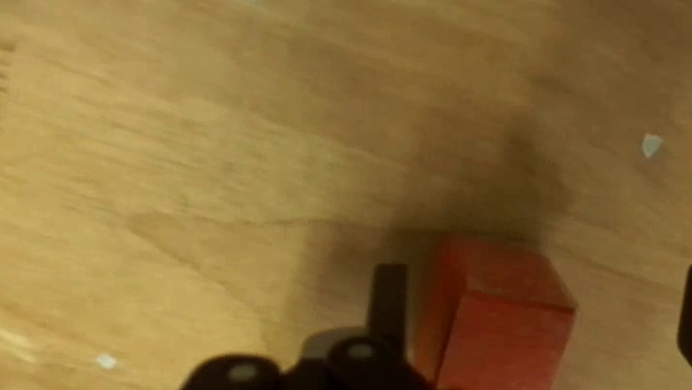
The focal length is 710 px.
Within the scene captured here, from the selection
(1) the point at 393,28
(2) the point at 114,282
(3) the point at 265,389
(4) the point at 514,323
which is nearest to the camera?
(3) the point at 265,389

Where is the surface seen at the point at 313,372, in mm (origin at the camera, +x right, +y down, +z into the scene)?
(-5, 30, 122)

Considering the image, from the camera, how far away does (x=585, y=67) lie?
0.170 metres

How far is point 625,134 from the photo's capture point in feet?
0.570

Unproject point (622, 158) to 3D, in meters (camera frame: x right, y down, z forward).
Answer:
(0.070, -0.009, 0.175)

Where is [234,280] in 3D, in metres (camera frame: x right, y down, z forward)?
(-0.029, 0.023, 0.190)

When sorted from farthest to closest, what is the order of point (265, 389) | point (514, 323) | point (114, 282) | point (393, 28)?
1. point (114, 282)
2. point (393, 28)
3. point (514, 323)
4. point (265, 389)

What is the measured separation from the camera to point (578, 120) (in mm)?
174

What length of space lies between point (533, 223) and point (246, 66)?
81mm

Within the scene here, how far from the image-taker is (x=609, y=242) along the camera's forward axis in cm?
18.1

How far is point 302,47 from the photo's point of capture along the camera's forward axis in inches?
6.79

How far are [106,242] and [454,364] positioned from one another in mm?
95

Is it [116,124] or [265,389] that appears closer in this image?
[265,389]

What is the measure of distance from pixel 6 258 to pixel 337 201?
0.280 feet

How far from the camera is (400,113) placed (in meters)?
0.175

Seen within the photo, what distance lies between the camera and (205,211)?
185 millimetres

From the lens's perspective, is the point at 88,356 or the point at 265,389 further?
the point at 88,356

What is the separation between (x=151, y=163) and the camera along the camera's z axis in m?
0.182

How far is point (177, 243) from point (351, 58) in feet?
0.212

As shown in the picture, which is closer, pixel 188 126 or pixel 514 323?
pixel 514 323

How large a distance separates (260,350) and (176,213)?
0.043 meters

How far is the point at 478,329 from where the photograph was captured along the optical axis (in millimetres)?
148

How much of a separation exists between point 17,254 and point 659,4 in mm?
170
